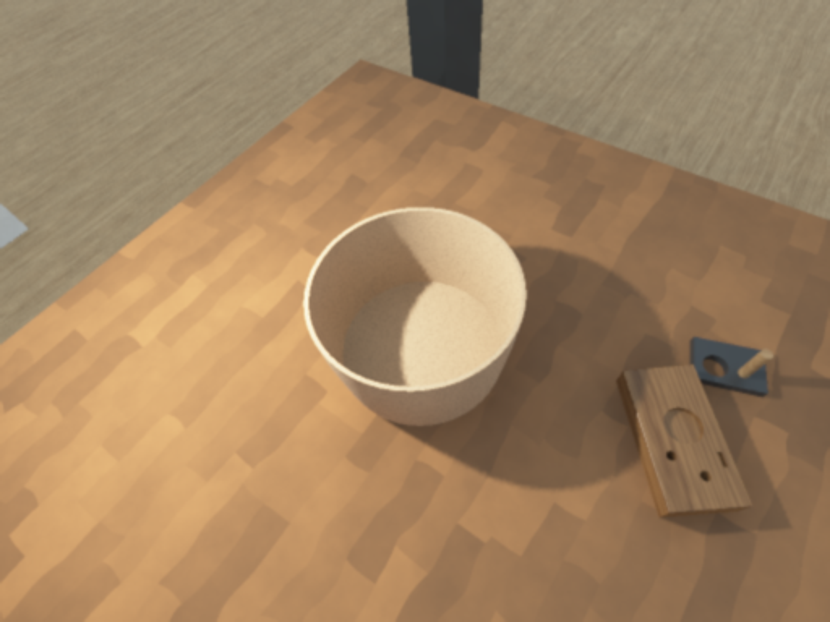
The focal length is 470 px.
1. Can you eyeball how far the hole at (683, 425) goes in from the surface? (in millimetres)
7 millimeters
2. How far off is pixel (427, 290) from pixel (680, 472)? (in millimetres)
338 millimeters
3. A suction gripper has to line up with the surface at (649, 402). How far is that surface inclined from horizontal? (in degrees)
0 deg
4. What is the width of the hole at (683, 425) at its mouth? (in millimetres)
37 millimeters
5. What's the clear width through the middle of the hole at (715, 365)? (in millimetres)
26 millimeters
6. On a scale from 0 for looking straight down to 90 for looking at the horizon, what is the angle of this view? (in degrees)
33 deg
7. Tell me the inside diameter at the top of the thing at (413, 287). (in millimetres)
211 millimeters
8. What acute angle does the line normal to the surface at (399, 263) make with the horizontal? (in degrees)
6 deg
